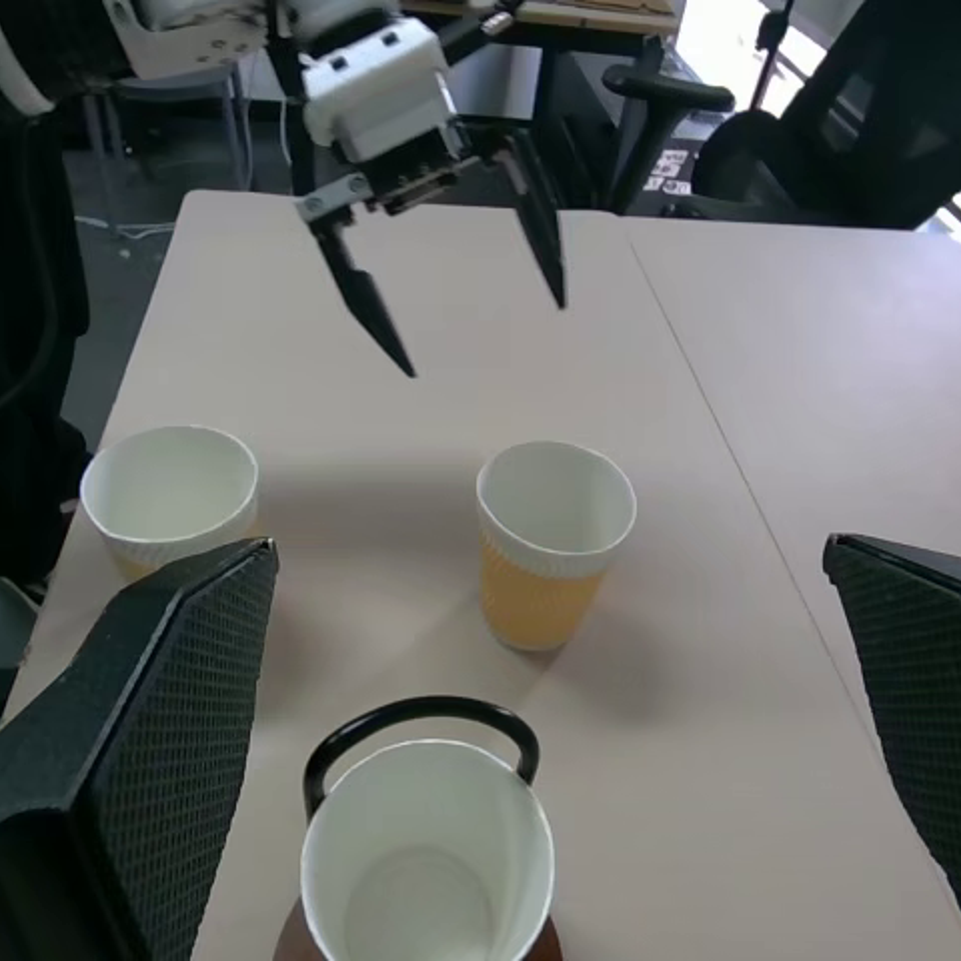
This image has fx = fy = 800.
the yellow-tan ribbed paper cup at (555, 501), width The width across the yellow-tan ribbed paper cup at (555, 501) works out to 62 millimetres.
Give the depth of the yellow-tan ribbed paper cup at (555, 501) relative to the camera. From where the picture was taken, the yellow-tan ribbed paper cup at (555, 501) is about 390 millimetres away.
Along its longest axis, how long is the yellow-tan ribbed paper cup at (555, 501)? Physically, the yellow-tan ribbed paper cup at (555, 501) is about 97 millimetres in length.
